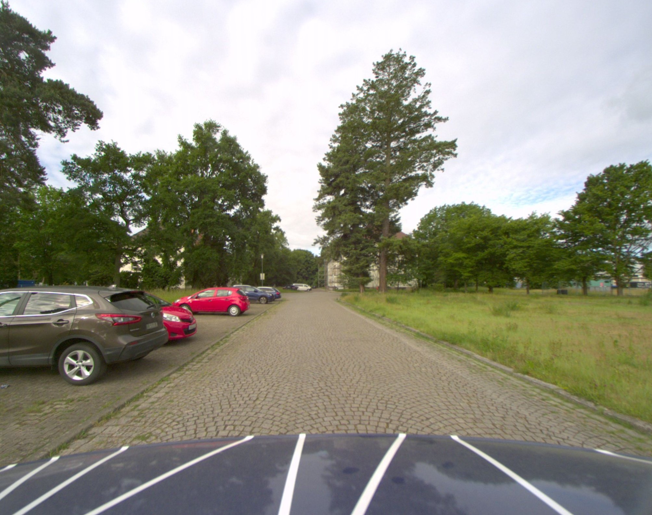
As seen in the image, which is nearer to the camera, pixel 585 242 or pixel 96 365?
pixel 96 365

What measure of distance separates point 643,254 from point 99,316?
36732 mm

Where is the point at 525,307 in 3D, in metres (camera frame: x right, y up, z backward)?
(12.24, -3.17, -19.20)

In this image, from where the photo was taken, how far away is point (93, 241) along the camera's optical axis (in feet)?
96.3

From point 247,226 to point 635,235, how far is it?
1608 inches

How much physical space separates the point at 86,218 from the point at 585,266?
46.4m

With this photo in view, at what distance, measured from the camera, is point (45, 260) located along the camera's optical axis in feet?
139

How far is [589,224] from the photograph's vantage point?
85.8 ft

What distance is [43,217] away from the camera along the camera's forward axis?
1603 inches

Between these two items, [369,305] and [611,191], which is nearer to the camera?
[369,305]

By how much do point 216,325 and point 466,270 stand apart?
124ft

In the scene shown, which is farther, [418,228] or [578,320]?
[418,228]

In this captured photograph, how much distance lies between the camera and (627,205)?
25.6 meters

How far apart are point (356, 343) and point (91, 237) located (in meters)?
35.3

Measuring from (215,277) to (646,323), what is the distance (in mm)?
59986

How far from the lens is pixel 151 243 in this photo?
31.2 meters

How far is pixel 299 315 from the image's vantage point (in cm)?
1555

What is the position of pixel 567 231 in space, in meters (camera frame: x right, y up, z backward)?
(23.03, 2.33, -30.85)

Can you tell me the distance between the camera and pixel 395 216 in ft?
125

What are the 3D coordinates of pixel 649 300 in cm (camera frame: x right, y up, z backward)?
(2221, -309, -2212)

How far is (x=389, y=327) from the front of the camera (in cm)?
1190

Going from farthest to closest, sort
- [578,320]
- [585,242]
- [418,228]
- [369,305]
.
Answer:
[418,228]
[585,242]
[369,305]
[578,320]

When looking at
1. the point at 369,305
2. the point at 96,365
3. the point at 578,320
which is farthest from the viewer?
the point at 369,305
